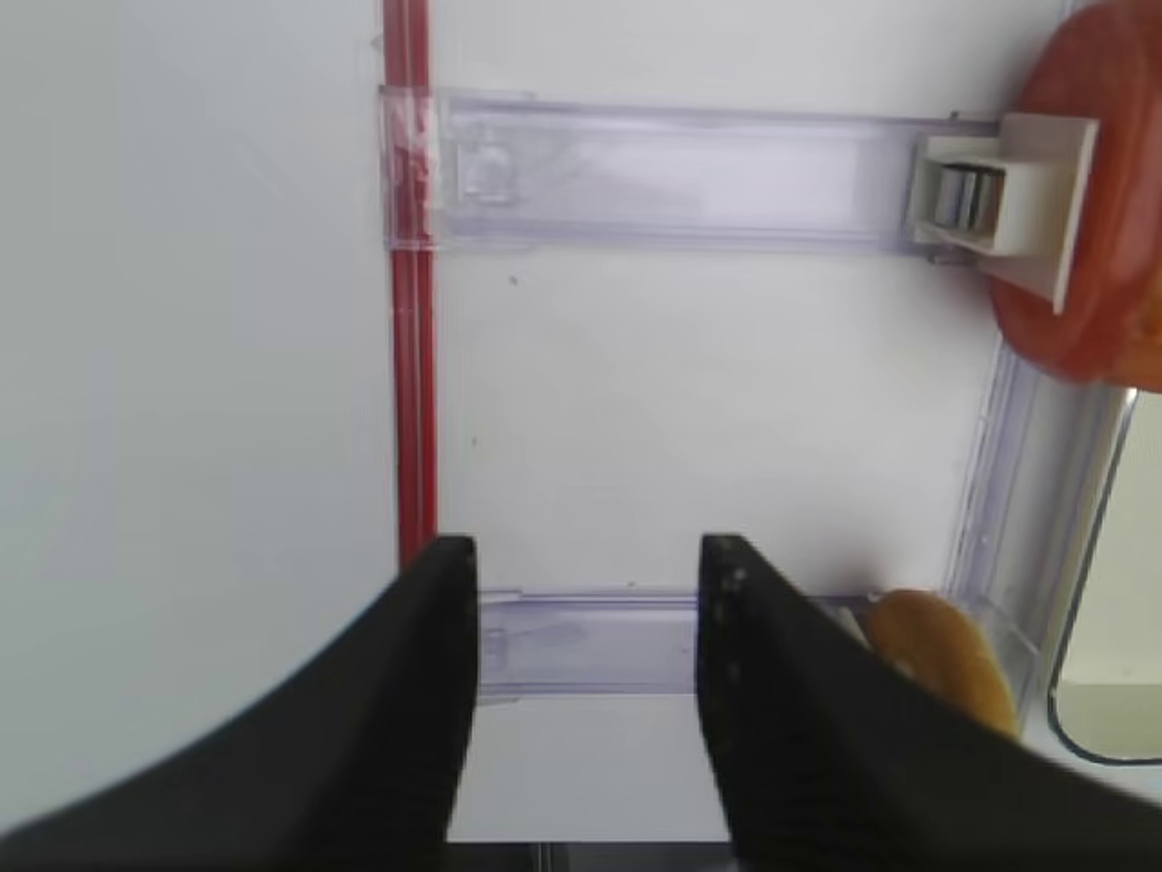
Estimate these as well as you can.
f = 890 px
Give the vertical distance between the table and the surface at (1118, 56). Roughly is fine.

0.05m

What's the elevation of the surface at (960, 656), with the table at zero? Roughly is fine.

0.06m

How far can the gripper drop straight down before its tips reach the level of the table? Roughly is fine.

0.13m

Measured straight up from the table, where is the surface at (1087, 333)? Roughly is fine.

0.06m

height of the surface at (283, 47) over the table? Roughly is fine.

0.00m

